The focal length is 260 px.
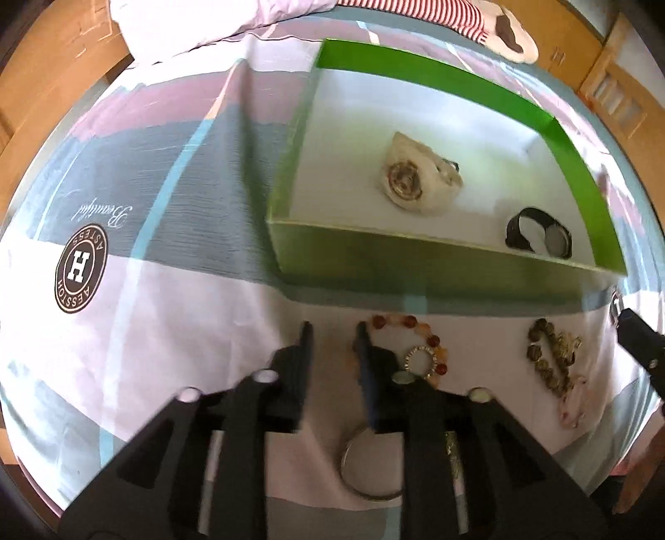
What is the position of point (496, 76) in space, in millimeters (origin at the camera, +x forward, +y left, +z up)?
(360, -363, 417)

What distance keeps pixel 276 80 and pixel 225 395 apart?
0.315 meters

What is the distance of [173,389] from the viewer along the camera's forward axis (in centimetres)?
11.9

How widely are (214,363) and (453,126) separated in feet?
1.013

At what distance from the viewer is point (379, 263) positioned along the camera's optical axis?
0.112m

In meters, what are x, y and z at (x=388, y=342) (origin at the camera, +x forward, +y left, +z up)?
(0.144, -0.033, -0.046)

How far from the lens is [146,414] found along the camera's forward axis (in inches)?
4.27

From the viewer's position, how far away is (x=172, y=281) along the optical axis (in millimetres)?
144

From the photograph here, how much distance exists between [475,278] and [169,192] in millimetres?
223

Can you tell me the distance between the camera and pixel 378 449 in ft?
0.389

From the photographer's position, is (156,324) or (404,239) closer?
(404,239)

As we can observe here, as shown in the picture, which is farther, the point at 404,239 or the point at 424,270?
the point at 424,270

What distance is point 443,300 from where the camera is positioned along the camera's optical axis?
15.6 cm

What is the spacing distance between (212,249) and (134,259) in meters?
0.067

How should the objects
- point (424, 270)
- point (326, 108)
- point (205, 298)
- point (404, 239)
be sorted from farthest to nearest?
point (326, 108)
point (205, 298)
point (424, 270)
point (404, 239)

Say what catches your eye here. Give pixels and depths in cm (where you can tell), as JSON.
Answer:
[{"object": "pink bracelet", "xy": [576, 405]}, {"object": "green box", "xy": [437, 266], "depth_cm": 10.9}, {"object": "brown bead bracelet", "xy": [549, 357]}, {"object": "black watch", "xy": [540, 235], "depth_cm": 18.5}, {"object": "silver bangle", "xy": [366, 474]}, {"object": "cream watch", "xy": [412, 179], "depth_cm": 15.9}]

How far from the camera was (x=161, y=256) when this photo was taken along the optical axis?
5.89 inches

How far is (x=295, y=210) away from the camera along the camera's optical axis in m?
0.170
